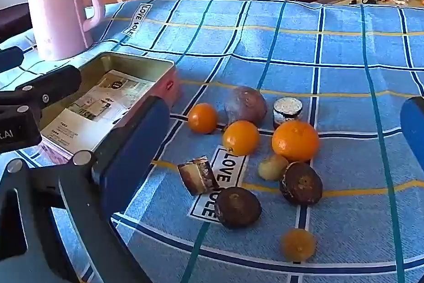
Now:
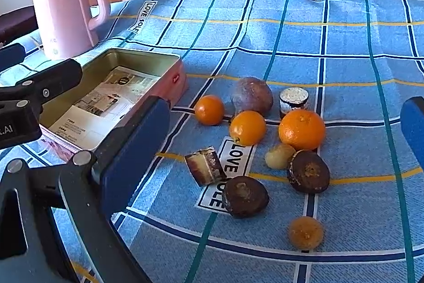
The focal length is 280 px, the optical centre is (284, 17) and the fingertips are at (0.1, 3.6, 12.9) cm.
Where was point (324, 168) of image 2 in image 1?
[317, 180]
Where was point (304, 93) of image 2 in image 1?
[298, 103]
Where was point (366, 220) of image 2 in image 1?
[359, 233]
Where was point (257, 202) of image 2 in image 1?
[249, 213]
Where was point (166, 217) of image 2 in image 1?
[159, 226]
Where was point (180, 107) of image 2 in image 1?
[173, 114]
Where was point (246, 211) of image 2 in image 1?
[238, 222]
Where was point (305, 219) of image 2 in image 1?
[297, 231]
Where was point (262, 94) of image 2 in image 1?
[256, 104]
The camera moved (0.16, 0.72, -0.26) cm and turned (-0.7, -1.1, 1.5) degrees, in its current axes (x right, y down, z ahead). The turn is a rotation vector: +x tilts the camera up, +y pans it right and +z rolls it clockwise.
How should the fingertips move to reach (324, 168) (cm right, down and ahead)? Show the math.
In image 1: (317, 180)
Lens distortion: too large to triangulate
Depth by eye ≈ 21.7 cm
Right of the camera ≈ 3.5 cm
Down from the camera ≈ 13.2 cm
From the fingertips = (right, down, depth) - fingertips = (3.5, 13.2, 21.7) - (0.1, 3.6, 12.9) = (3.4, 9.6, 8.8) cm
Between the fingers? no
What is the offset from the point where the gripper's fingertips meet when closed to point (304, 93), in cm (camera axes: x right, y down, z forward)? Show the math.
In image 1: (298, 103)
Lens distortion: small
Without the rotation = (298, 103) rotated by (0.7, 1.1, -1.5) degrees = (306, 99)
Shift in y = 99 - 93 = 6 px, too small to triangulate
Depth by eye ≈ 30.9 cm
Right of the camera ≈ 2.3 cm
Down from the camera ≈ 8.6 cm
From the fingertips = (right, down, depth) - fingertips = (2.3, 8.6, 30.9) - (0.1, 3.6, 12.9) = (2.2, 5.0, 18.0) cm
Between the fingers? no
